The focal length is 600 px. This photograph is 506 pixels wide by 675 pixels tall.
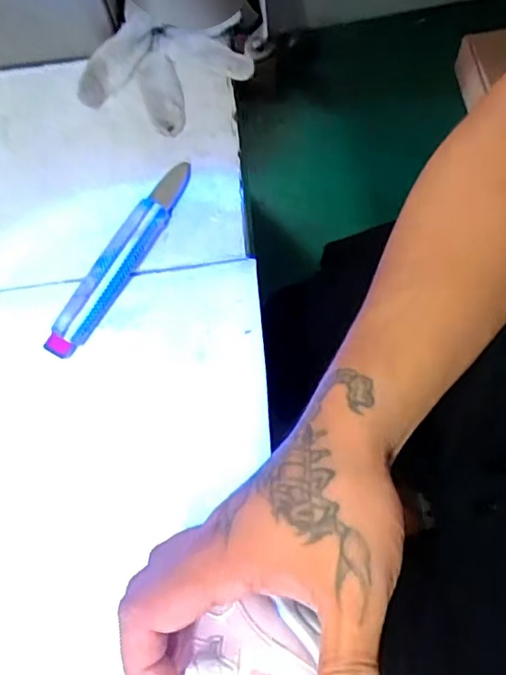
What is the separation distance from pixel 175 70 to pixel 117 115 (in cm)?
5.6

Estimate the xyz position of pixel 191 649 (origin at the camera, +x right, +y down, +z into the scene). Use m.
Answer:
(-0.029, 0.148, 0.286)

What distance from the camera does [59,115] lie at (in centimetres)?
46.6

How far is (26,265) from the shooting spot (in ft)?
1.428

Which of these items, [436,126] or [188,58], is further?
[436,126]

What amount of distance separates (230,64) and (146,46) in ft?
0.213

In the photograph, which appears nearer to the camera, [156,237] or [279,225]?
[156,237]

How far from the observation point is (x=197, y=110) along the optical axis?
0.455 metres

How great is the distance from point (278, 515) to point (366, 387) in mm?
70

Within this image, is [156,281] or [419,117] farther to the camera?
[419,117]

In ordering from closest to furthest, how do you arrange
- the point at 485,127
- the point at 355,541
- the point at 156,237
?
1. the point at 355,541
2. the point at 485,127
3. the point at 156,237

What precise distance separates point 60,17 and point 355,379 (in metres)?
0.355

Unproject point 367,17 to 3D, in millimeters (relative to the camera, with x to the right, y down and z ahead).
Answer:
(237, -664, 1223)

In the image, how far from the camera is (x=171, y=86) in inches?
17.73

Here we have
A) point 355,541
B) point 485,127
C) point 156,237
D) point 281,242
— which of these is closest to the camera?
point 355,541

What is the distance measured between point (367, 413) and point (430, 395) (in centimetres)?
4.3

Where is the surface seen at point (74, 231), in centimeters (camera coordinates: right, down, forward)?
(-13.3, -7.9, 44.2)

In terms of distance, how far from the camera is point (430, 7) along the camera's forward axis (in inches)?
48.80

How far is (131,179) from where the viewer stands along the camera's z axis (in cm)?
45.2

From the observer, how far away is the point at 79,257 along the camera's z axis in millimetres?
437

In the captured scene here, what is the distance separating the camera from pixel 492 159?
0.992ft

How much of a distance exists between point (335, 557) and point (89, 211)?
31.4 cm

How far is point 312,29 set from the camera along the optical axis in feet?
4.055
